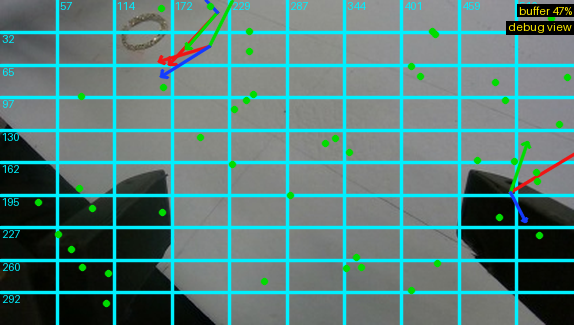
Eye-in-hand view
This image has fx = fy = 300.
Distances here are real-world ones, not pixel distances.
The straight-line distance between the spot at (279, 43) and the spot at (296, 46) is 1.5 cm.
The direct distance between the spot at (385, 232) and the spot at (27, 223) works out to 23.2 cm.
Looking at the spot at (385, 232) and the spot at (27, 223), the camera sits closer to the spot at (385, 232).
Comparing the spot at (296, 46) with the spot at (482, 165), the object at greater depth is the spot at (296, 46).
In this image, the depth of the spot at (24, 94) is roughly 25.5 cm.
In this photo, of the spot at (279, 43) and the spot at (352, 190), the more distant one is the spot at (279, 43).
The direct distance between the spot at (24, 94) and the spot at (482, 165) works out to 36.0 cm.
